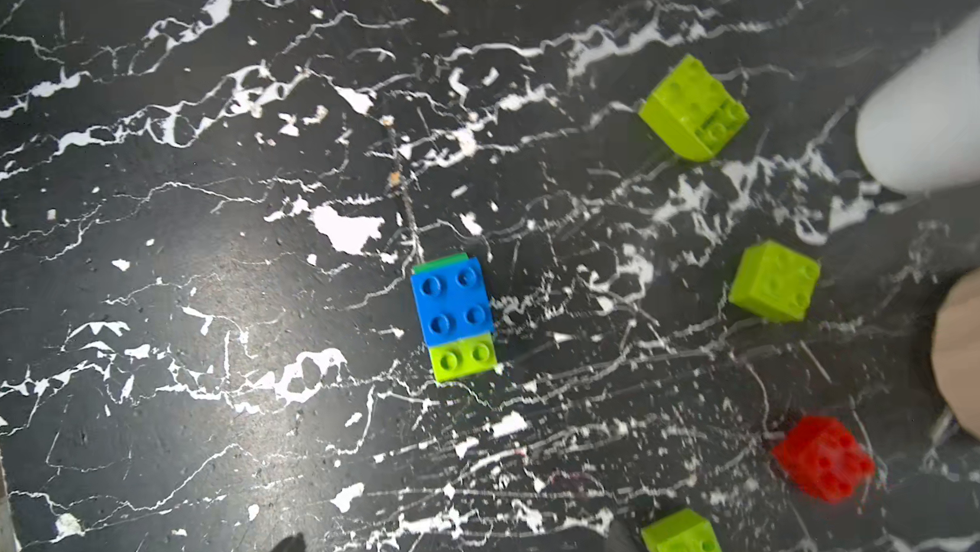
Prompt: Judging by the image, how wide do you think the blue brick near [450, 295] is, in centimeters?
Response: I'd put it at 3.2cm.

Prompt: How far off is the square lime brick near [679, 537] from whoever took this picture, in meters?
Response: Approximately 0.215m.

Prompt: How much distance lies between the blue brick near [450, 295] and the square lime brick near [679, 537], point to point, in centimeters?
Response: Around 17.5cm, point to point.

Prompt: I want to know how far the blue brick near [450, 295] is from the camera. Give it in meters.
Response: Looks like 0.177m.

